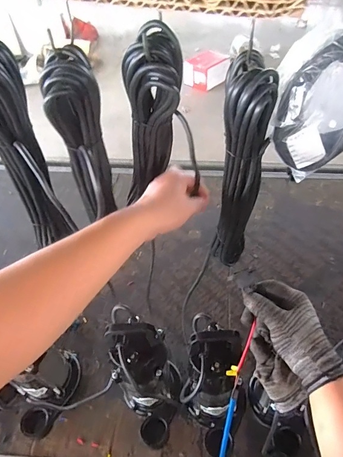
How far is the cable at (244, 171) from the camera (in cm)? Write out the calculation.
Endpoints: (255, 49), (233, 264)
Physical size: about 30.2 cm
Apparent size = sqrt((255 - 233)^2 + (264 - 49)^2) = 216 px
Focal length: about 340 px
Depth = focal length * physical size / apparent size = 340 * 30.2 / 216 = 47.5 cm
